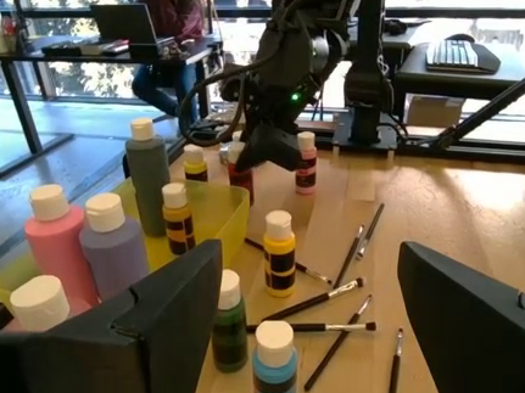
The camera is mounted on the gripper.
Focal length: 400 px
| gap fingertips the grey bottle seen at <145, 147> (centimeters) | 42.2 |
| fingertip move to the silver ferrule seen at <344, 288> (centimeters; positive means left and down and forward) | -7.1, 20.8, 29.2 |
